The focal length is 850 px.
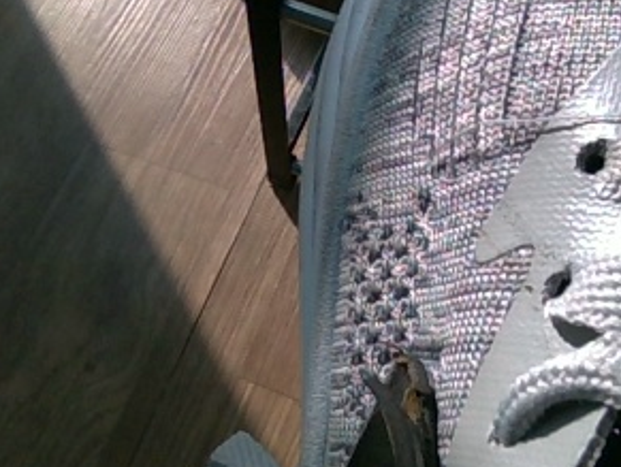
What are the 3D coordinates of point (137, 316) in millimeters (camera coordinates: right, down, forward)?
(-112, 54, 566)

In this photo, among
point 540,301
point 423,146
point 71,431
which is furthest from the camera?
point 71,431

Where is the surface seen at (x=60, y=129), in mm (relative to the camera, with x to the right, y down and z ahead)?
(-179, -76, 621)

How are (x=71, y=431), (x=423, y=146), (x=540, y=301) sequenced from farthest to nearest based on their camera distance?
(x=71, y=431) → (x=423, y=146) → (x=540, y=301)

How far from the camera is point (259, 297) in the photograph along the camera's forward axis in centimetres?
57.1

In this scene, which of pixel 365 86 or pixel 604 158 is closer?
pixel 604 158

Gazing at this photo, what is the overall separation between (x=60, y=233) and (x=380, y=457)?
1.780 feet

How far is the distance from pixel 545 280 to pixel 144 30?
61.4cm

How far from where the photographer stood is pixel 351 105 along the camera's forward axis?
114mm

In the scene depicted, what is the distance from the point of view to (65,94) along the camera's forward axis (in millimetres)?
632

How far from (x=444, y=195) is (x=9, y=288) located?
1.714 ft

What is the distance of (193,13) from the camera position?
26.07 inches

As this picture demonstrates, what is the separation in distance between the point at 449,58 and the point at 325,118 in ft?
0.071

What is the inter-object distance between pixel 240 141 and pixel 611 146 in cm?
54.2

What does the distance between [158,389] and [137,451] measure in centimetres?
3.9

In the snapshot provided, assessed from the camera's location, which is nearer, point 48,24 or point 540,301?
point 540,301

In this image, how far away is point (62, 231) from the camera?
0.590 m

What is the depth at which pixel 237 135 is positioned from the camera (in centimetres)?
61.8

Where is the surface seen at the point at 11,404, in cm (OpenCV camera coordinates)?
(-18.6, 10.6, 54.6)

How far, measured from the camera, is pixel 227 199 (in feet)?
1.962

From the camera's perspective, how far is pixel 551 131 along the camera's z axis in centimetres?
9.1

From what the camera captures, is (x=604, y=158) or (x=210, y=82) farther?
(x=210, y=82)

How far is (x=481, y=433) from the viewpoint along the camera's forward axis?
78 mm
